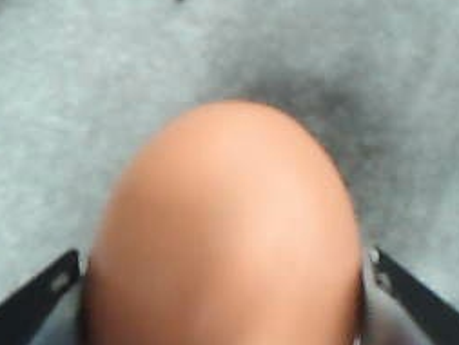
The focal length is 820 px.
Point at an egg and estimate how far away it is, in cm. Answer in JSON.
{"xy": [222, 284], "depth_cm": 10.7}
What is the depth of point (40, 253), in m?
0.154
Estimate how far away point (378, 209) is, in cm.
14.9
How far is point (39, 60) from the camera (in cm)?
15.5
